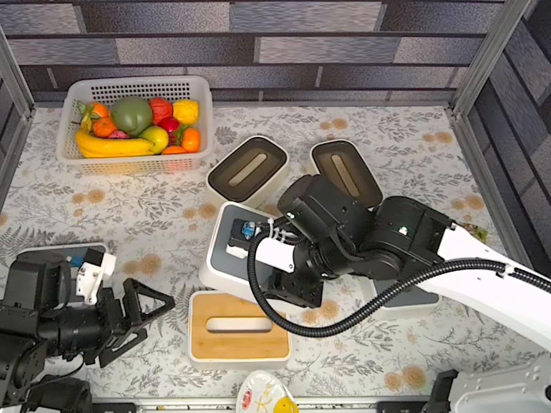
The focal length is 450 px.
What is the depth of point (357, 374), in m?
0.810
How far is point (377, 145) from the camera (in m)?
1.151
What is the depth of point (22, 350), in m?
0.475
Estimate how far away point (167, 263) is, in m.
0.956
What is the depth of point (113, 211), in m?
1.026
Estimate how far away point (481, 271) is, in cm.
43.4
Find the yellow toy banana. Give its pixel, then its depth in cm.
(90, 147), 102.0 cm
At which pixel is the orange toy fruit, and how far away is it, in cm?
(191, 139), 108.5 cm
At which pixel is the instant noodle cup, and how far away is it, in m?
(267, 411), 0.691 m
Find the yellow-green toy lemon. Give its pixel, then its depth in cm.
(156, 134), 106.1 cm
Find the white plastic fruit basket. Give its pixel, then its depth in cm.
(110, 124), 110.0 cm
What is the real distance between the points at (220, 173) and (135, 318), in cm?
49.9
